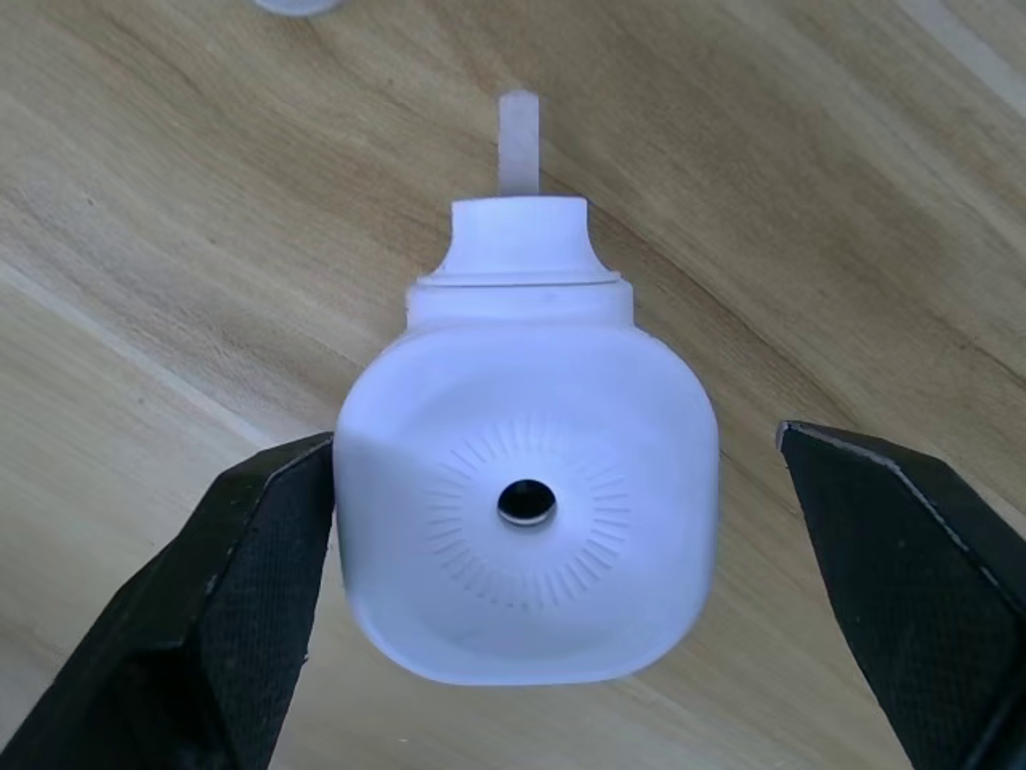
1. Width of the unplugged mosquito repellent heater located at (528, 504) please. (in m)
0.047m
2. How long is it, the unplugged mosquito repellent heater located at (528, 504) (m)?
0.097m
3. Which has the lower depth value, the desk located at (836, 207) or the unplugged mosquito repellent heater located at (528, 504)?
the unplugged mosquito repellent heater
